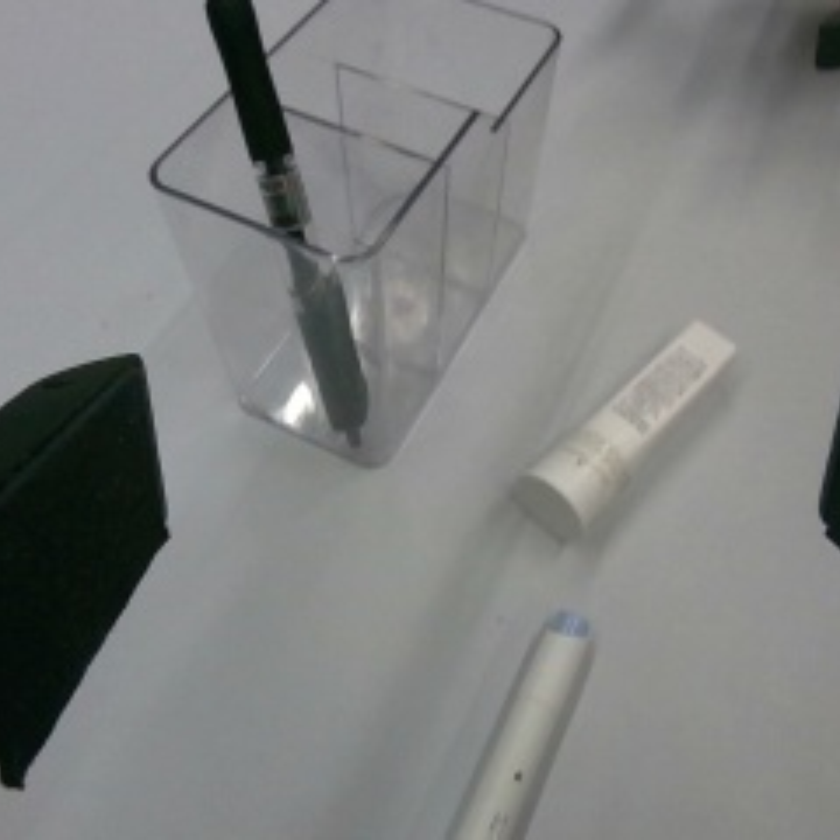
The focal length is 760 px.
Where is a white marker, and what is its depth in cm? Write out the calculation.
Location: (509, 775)
Edge pixels: (501, 720), (559, 745)
Apparent size = √((559 − 501)² + (745 − 720)²) = 63 px
Real size ≈ 1.7 cm
Depth = focal length × real size ÷ apparent size = 760 × 1.7 ÷ 63 = 20.5 cm
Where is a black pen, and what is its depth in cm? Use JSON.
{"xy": [320, 299], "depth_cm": 18.4}
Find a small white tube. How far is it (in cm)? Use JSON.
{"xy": [579, 481], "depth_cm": 22.6}
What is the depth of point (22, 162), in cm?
33.5
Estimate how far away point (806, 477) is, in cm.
25.4
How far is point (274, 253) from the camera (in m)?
0.176
